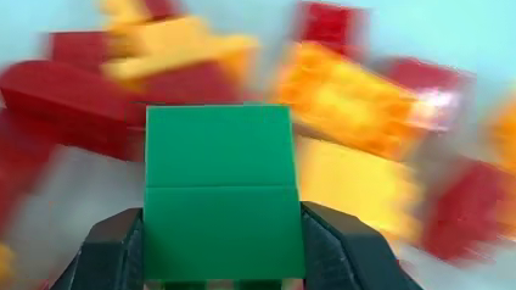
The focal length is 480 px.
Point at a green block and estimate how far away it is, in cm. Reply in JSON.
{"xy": [223, 208], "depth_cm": 9.6}
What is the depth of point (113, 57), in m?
0.198
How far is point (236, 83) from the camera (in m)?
0.191
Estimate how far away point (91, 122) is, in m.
0.172
